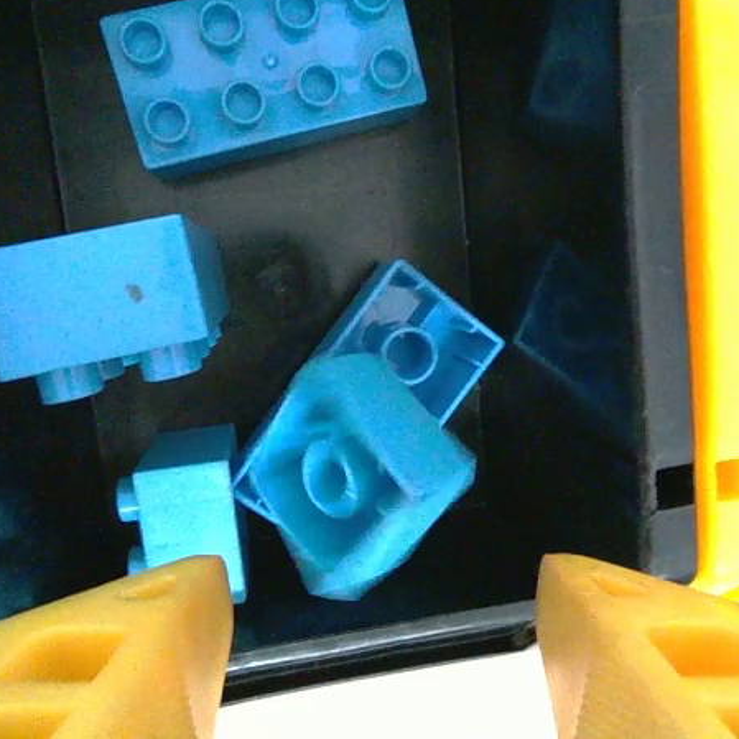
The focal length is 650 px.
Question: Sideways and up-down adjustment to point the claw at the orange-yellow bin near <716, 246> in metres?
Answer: right 0.050, up 0.044

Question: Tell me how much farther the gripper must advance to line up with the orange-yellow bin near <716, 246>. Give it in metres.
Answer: 0.025

